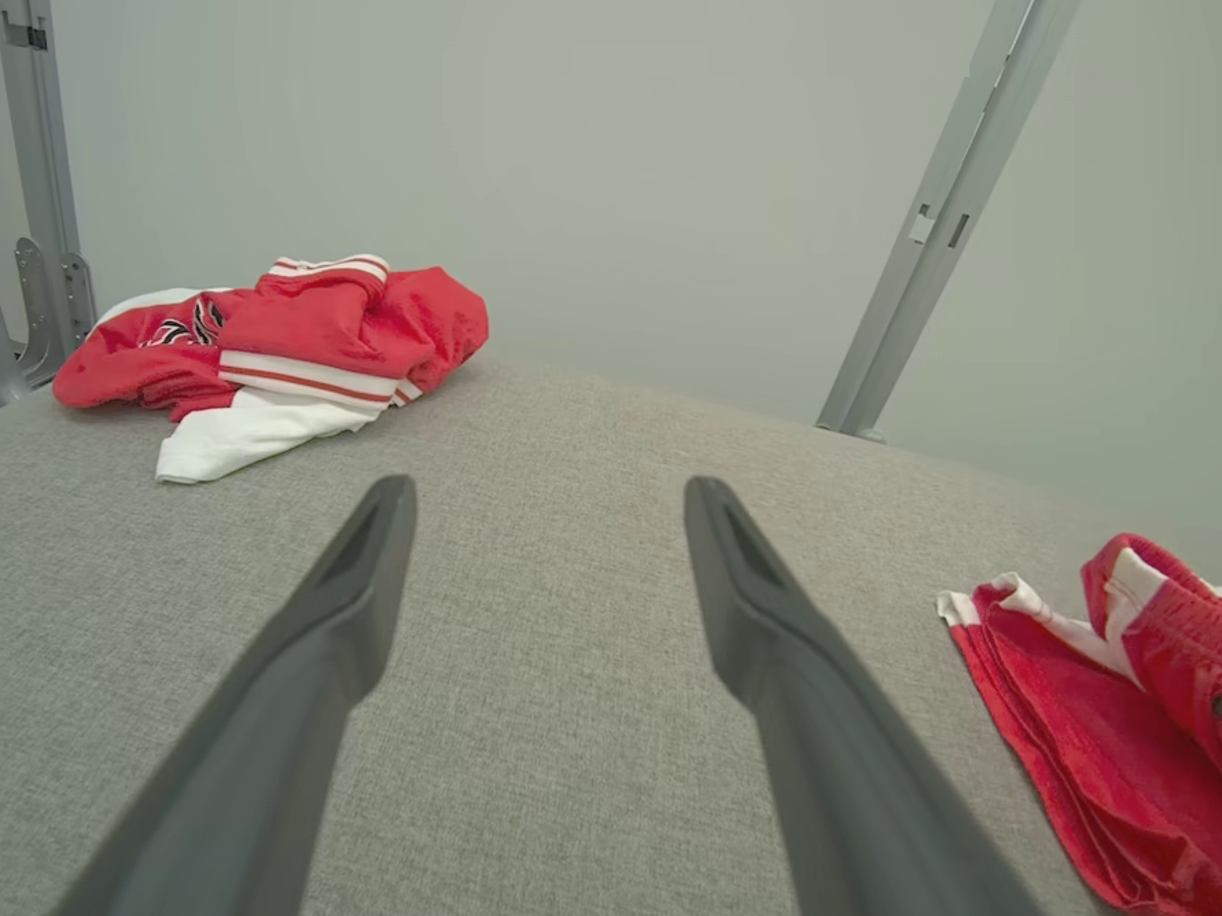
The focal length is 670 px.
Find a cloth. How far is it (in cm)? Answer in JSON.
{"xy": [276, 361], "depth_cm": 34.6}
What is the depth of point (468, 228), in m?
0.761
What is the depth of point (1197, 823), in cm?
21.0
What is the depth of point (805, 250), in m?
0.719
